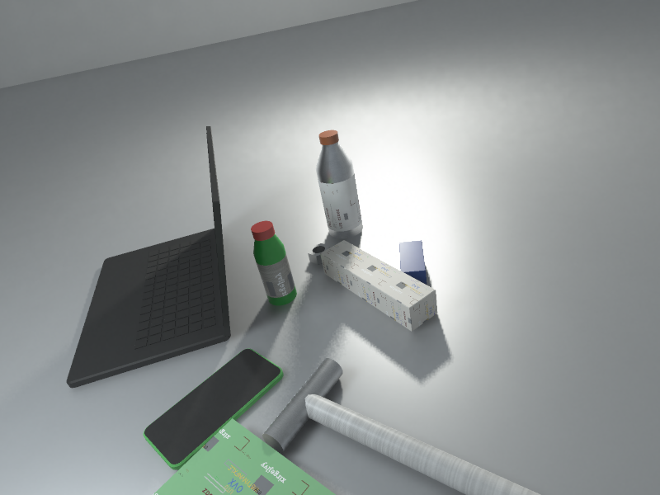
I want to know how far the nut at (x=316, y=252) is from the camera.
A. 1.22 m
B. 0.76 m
B. 0.76 m
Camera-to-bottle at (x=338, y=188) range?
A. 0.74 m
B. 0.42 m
A. 0.74 m
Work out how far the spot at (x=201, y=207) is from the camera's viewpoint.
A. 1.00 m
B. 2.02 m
A. 1.00 m
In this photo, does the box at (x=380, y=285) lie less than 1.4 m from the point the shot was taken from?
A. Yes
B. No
A. Yes
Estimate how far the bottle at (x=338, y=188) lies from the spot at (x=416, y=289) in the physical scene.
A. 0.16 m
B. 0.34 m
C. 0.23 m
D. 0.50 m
C. 0.23 m
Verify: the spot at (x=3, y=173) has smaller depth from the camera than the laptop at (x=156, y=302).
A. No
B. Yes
A. No
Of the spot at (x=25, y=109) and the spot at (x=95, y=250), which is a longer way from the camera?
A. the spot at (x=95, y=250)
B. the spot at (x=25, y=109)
B. the spot at (x=25, y=109)
